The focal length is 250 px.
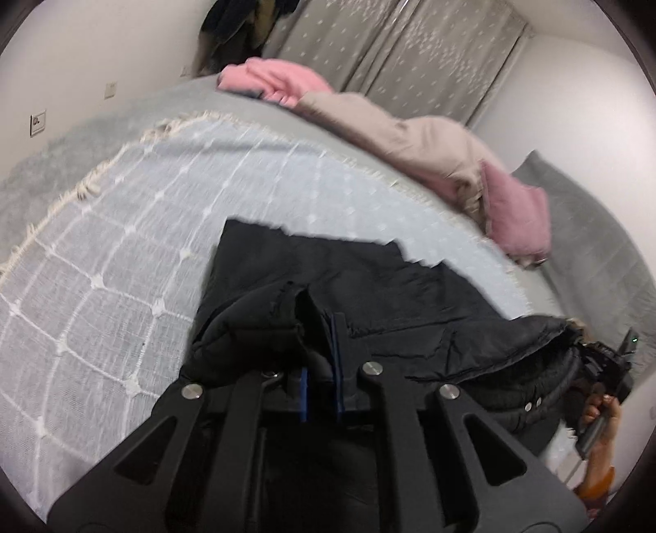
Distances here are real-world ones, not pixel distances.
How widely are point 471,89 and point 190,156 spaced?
9.007 feet

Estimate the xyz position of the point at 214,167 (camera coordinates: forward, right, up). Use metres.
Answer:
(0.335, -0.155, 0.142)

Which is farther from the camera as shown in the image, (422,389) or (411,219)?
(411,219)

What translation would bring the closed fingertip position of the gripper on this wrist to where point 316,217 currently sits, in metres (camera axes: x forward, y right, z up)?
(0.236, -0.003, 0.102)

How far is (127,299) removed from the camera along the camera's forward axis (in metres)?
0.16

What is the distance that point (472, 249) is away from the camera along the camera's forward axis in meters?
0.69

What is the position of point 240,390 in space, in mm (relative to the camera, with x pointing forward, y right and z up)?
(69, -24, -40)

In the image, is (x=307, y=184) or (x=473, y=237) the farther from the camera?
(x=473, y=237)

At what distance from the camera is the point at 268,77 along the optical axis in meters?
0.73

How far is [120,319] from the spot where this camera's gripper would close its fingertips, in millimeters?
151

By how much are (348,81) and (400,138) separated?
1414 mm

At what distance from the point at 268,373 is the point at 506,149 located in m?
2.56

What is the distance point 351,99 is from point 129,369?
1.26 metres

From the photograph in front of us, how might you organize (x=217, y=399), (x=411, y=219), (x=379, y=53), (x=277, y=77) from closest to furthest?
(x=217, y=399), (x=411, y=219), (x=277, y=77), (x=379, y=53)

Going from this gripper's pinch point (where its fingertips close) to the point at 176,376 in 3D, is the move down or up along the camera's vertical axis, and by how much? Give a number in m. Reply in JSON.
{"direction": "down", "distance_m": 0.045}

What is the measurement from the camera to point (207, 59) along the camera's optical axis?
1.33 meters

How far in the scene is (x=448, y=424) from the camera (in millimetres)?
53

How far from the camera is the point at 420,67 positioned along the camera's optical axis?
163.8 cm

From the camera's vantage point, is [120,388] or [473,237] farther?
[473,237]

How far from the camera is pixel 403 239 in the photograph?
0.46m

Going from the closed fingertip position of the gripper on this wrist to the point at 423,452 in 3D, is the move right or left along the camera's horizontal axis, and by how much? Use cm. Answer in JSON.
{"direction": "right", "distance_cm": 2.6}

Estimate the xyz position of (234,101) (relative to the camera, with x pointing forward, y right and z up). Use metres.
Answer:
(0.621, -0.254, 0.490)

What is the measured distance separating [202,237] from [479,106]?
2.90m

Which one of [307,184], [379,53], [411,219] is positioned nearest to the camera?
[307,184]

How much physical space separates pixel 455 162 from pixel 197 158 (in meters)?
0.91

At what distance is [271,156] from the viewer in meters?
0.45

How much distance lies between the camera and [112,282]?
157 mm
